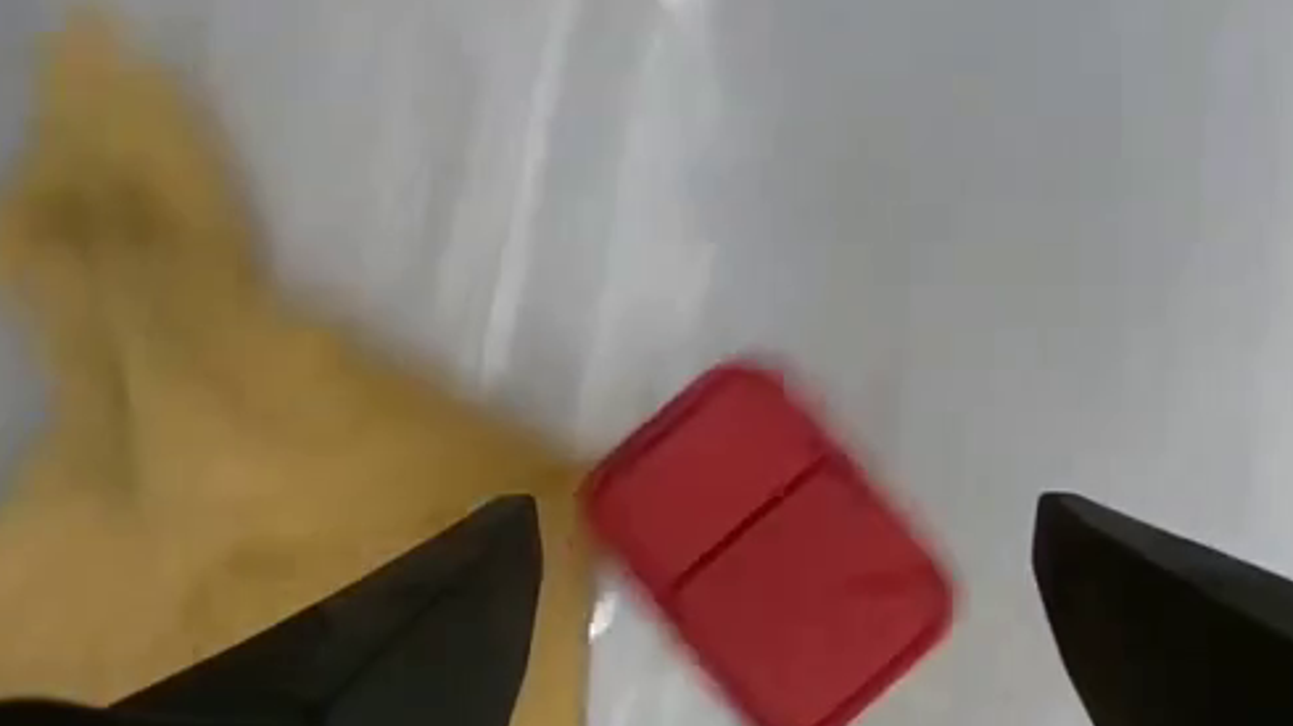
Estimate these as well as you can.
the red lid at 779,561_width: 44 millimeters
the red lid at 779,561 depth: 158 millimeters
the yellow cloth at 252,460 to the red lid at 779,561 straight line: 130 millimeters
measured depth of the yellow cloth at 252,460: 202 millimeters
